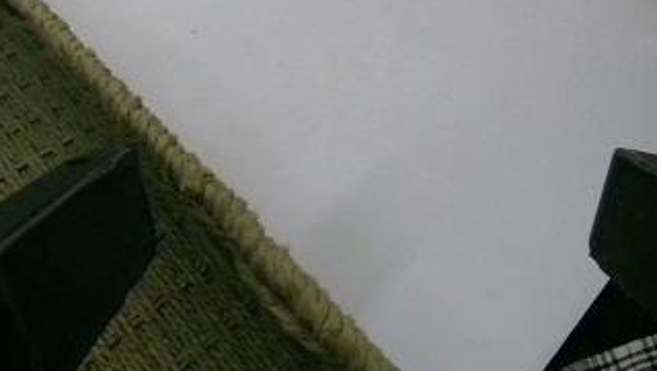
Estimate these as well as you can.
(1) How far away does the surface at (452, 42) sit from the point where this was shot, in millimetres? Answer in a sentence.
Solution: In camera coordinates, the surface at (452, 42) has a depth of 286 mm.
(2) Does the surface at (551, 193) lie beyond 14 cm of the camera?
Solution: yes
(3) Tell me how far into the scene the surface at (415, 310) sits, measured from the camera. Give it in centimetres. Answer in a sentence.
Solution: The estimated depth of the surface at (415, 310) from the camera is 20 cm.
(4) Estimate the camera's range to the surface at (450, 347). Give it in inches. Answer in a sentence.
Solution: In camera coordinates, the surface at (450, 347) has a depth of 7 in.
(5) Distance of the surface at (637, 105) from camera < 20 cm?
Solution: no
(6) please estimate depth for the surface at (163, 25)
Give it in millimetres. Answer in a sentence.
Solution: The surface at (163, 25) has a depth from the camera of 281 mm.
